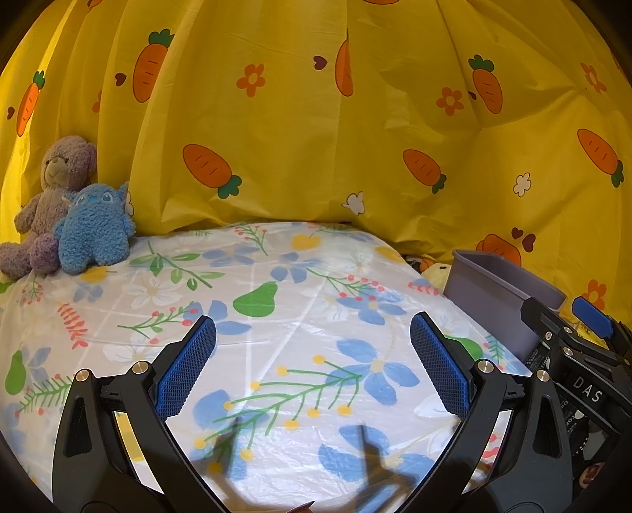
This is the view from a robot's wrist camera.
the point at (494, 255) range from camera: 44.9 cm
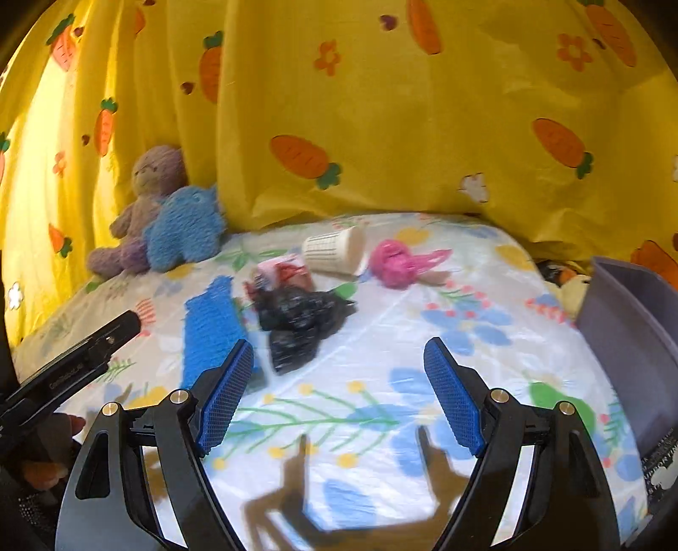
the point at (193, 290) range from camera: 38.9 cm
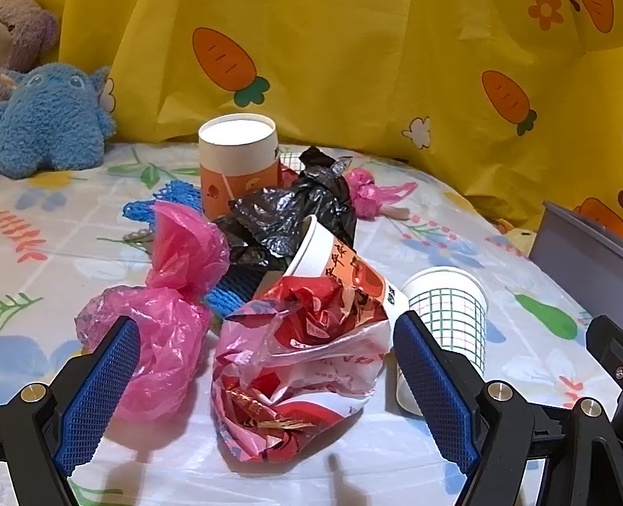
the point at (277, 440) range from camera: 13.6 cm
